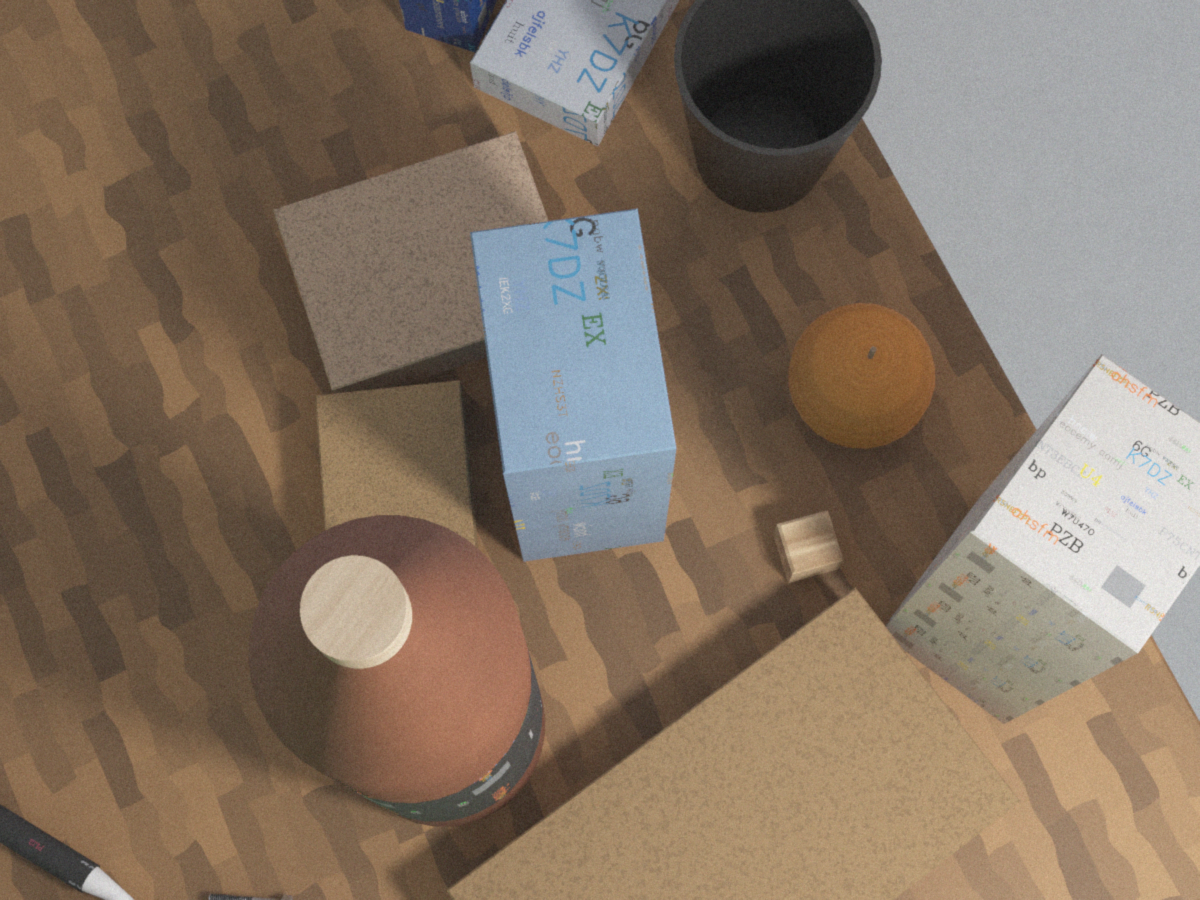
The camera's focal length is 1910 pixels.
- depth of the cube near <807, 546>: 833 millimetres
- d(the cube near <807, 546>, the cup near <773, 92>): 224 millimetres
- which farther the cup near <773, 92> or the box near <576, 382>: the cup
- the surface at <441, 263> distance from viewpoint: 862 millimetres
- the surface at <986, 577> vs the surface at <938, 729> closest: the surface at <986, 577>
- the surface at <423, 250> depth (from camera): 863 millimetres
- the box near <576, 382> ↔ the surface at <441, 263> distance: 184 millimetres
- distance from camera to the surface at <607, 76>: 883 millimetres
